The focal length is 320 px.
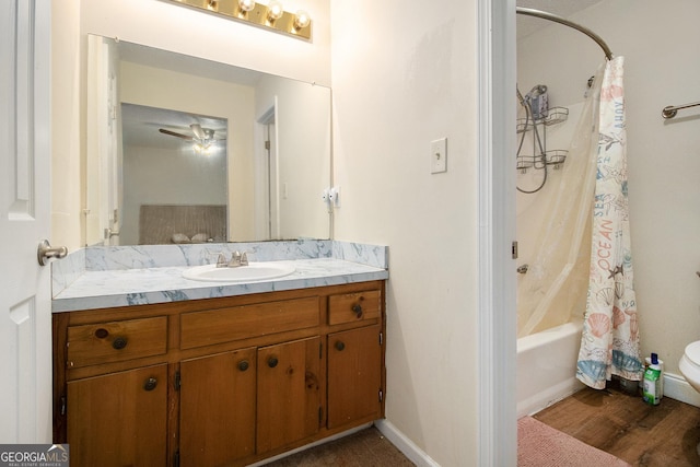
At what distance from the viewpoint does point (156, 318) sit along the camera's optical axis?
1.04m

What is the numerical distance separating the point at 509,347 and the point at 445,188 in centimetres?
59

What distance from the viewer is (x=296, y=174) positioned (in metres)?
1.89

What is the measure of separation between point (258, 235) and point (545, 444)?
1.70m

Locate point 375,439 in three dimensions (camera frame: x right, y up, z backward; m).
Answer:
(0.12, -0.96, -1.47)

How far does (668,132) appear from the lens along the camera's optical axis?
5.92 ft

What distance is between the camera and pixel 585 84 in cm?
211

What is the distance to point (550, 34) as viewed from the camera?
89.9 inches

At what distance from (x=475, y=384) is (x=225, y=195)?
56.7 inches

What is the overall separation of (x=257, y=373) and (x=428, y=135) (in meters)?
1.14

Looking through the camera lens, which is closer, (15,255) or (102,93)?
(15,255)

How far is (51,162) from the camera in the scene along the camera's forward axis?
0.97 meters

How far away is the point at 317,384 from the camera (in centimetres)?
133

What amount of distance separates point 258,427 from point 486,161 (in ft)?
4.17

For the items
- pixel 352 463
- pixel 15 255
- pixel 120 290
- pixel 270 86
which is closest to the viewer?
pixel 15 255

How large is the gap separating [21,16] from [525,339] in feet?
7.34

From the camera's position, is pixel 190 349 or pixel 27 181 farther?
pixel 190 349

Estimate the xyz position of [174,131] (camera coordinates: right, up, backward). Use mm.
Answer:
(-858, 497, -1541)

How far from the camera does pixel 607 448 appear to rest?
4.51 ft

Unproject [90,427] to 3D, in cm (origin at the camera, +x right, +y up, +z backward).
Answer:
(-79, -59, -96)

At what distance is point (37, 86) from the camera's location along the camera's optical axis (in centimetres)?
77

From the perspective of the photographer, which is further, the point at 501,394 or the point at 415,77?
the point at 415,77

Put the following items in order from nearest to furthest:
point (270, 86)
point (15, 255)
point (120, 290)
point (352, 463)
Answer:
1. point (15, 255)
2. point (120, 290)
3. point (352, 463)
4. point (270, 86)
